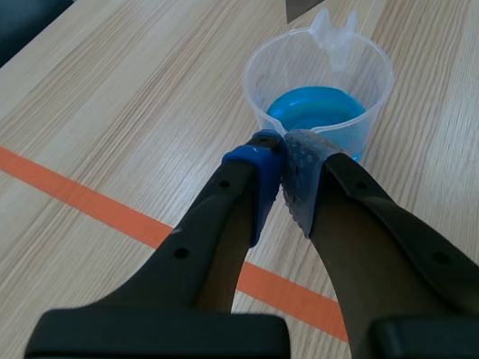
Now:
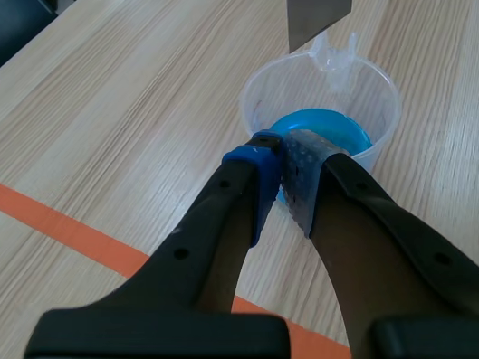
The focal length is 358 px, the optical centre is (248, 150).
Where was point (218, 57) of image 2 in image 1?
[226, 40]
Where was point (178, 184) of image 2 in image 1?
[186, 156]
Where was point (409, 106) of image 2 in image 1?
[408, 85]
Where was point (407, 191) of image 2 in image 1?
[402, 164]
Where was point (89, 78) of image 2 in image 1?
[103, 59]
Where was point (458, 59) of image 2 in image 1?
[459, 40]
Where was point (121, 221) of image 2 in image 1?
[133, 189]
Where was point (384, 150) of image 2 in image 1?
[382, 126]
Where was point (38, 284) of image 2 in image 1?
[56, 245]
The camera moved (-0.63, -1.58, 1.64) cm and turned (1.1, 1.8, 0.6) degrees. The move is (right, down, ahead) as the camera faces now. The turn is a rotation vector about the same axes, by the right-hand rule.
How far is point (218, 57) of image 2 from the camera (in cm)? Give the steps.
Same point in image 1: (226, 40)
Lens distortion: small
With the camera's turn undone = (226, 40) rotated by (-1.1, -1.8, -0.6) degrees = (214, 48)
Shift in y = 48 - 57 = -9 px, too small to triangulate
Estimated depth ≈ 37.9 cm
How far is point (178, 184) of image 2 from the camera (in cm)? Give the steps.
Same point in image 1: (186, 156)
Lens distortion: small
With the camera's turn undone = (186, 156) rotated by (-1.1, -1.8, -0.6) degrees = (174, 164)
Shift in y = 164 - 184 = -20 px
Pixels from centre = 164 - 150 = 14 px
Depth = (focal length · move down - pixels from centre · move ahead) / shift = (358 · (-1.58) - 14 · 1.64) / (-20) = (-565.64 - 22.96) / (-20) = -588.6 / (-20) = 29.4 cm
